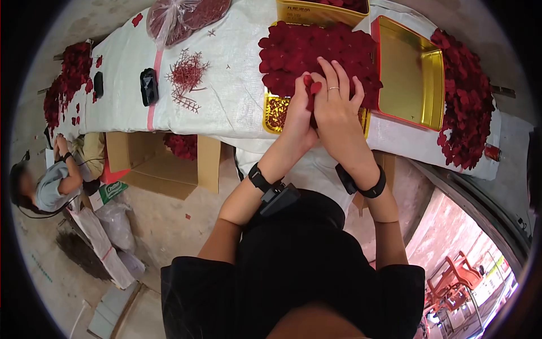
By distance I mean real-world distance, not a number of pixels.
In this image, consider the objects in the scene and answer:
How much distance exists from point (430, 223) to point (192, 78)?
2.074 meters

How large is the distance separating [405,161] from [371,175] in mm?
1076

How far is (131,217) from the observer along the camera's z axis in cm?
128.9

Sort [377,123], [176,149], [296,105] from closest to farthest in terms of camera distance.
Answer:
[296,105] → [377,123] → [176,149]

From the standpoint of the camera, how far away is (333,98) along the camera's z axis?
0.743 feet

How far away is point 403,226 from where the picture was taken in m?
1.232

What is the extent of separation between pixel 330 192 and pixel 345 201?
0.191 ft

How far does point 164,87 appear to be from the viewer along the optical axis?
1.189ft

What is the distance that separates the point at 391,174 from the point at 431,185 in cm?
83.8

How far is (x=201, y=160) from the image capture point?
0.651 metres

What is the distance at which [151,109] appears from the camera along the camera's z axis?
382 mm

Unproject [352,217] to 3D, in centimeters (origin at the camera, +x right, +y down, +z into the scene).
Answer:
(56.3, 33.3, 115.8)

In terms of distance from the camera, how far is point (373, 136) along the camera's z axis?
0.380 metres

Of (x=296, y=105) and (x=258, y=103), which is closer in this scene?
(x=296, y=105)

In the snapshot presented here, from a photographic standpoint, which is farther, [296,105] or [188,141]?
[188,141]

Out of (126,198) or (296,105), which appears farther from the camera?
(126,198)

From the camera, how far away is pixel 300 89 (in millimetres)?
240

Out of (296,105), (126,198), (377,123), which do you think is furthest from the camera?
(126,198)

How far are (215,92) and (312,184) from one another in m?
0.323

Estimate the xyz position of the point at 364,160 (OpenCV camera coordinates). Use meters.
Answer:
(0.131, -0.017, 0.233)

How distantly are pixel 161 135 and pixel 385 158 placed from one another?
1.287 meters

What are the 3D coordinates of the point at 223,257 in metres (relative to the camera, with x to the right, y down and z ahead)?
(-0.078, 0.127, 0.228)

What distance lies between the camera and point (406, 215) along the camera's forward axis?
1176mm
